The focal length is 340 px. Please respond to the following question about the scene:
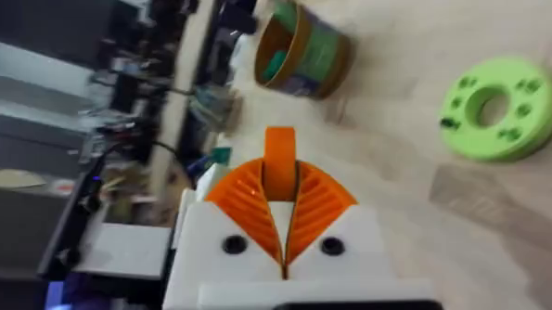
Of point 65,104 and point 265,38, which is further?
point 65,104

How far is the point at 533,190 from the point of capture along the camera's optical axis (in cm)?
25.0

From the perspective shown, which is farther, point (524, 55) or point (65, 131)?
point (65, 131)

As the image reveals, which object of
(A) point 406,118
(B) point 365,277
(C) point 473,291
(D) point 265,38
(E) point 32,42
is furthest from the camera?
(E) point 32,42

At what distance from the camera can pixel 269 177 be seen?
0.611ft

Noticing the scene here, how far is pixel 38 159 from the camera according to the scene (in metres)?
5.098

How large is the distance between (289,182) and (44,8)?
587.9cm

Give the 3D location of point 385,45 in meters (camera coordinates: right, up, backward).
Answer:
(0.142, 0.141, -0.438)

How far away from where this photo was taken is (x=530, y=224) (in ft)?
0.807

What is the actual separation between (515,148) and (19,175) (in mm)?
4189

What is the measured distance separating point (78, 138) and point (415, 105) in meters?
6.409

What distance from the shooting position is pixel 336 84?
51.4 centimetres

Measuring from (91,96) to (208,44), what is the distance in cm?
417.8

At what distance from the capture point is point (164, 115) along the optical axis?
3.232m

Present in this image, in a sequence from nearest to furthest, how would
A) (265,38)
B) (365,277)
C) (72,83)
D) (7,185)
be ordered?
(365,277) → (265,38) → (7,185) → (72,83)

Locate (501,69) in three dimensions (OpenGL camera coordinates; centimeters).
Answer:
(18.3, 7.0, -27.4)

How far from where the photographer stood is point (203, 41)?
2.678 meters

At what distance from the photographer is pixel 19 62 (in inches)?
209.35

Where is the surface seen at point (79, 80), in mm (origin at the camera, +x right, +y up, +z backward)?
(-3286, 1250, -5637)

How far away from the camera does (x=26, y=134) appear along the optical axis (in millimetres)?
5409

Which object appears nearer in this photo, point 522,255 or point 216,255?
point 216,255

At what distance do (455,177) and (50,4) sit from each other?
230.89 inches

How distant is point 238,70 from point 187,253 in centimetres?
89.2
